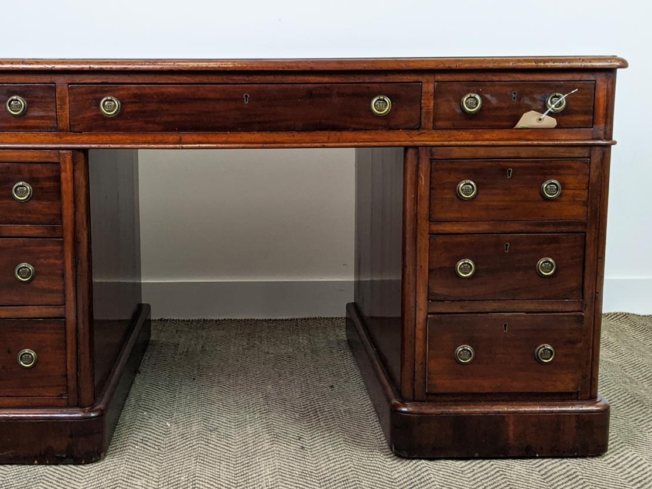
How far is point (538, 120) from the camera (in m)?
1.669
